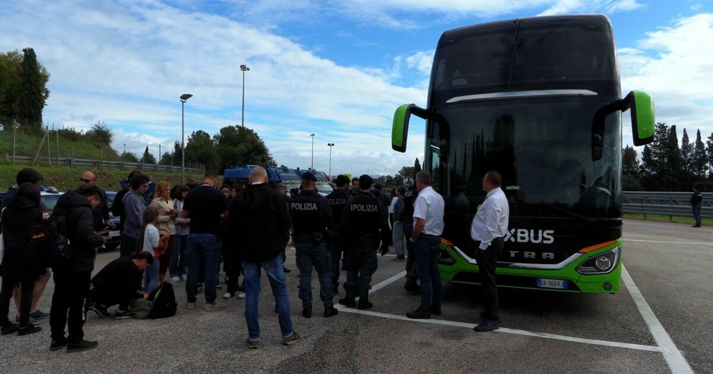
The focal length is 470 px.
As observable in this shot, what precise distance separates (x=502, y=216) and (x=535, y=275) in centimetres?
91

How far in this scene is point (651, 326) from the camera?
5.55 metres

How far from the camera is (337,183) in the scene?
7.11 meters

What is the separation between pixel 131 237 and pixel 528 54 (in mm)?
5979

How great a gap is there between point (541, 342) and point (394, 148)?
2.78 m

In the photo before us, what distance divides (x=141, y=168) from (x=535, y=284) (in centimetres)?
4041

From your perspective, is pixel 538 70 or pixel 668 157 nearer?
pixel 538 70

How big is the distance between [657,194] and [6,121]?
145 ft

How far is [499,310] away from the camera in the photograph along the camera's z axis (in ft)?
20.4

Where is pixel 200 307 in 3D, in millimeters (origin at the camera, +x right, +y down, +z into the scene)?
(-2084, 1608, 6293)

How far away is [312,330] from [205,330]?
120 cm

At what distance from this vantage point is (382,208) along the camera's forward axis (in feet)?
20.0

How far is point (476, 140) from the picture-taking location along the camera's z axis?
6.03m

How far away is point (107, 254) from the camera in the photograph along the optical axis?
11.4 metres

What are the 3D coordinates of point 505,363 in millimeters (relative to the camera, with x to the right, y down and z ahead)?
(1368, 1625, 4328)

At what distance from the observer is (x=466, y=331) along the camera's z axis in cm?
530

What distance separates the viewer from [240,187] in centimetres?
789

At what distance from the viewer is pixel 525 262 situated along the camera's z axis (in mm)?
5598

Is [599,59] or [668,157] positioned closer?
[599,59]

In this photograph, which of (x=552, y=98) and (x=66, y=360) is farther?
(x=552, y=98)

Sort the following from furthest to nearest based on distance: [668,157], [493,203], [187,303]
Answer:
[668,157] > [187,303] > [493,203]

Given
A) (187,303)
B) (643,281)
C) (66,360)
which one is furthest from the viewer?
(643,281)

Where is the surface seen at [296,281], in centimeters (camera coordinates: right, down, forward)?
(-102, 161, 806)
